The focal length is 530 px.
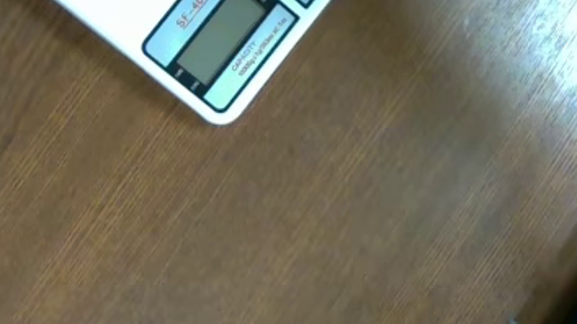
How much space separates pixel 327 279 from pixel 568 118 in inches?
6.73

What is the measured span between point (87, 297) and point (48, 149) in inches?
3.32

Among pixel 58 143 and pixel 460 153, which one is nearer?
pixel 58 143

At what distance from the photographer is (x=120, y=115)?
28.9 centimetres

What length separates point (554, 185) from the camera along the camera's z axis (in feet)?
1.06

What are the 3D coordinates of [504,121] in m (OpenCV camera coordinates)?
(0.125, -0.023, 0.320)

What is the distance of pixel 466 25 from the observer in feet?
1.04

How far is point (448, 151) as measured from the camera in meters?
0.32

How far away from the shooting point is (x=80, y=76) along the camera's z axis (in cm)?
28.6

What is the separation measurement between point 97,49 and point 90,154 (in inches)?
2.29

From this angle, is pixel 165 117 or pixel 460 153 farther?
pixel 460 153

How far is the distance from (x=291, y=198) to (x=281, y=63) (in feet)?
0.25

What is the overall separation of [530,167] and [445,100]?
0.212 feet

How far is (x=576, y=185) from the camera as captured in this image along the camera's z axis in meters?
0.33

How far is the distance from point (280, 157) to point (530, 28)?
16.6 centimetres

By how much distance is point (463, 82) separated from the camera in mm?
316

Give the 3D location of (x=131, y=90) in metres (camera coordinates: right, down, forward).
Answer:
(-0.088, -0.040, 0.290)

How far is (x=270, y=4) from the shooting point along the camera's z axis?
0.28 meters

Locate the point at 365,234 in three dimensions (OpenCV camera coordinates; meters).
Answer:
(0.043, 0.042, 0.308)

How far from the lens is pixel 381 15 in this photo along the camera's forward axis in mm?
309

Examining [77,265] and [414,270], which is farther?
[414,270]
